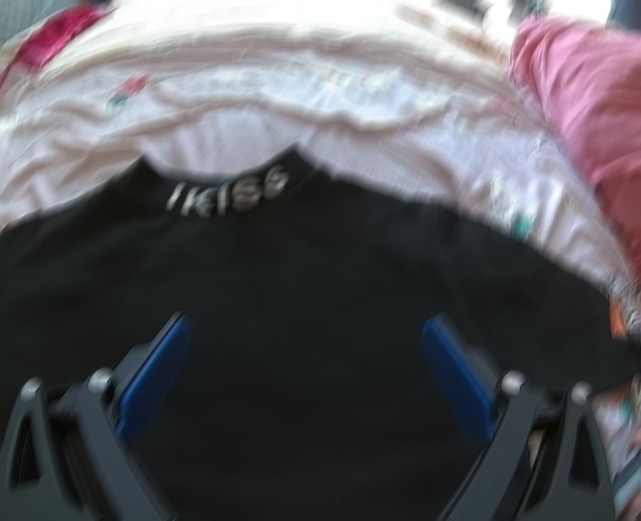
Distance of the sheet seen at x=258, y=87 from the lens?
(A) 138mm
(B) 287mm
B
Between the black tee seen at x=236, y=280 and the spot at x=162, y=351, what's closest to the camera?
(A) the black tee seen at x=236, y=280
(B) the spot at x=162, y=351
B
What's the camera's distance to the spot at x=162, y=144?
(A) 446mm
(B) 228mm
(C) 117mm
B
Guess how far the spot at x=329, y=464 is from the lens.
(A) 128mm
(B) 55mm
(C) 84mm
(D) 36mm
A
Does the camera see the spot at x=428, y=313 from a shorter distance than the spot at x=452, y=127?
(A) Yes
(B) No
A
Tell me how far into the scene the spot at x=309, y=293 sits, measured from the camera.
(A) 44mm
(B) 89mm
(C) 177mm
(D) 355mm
C
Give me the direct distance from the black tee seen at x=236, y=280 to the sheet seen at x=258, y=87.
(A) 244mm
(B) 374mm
A
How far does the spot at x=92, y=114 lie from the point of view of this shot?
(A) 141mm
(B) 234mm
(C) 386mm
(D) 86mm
B
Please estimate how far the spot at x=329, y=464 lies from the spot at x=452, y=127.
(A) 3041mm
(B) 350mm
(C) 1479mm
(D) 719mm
B
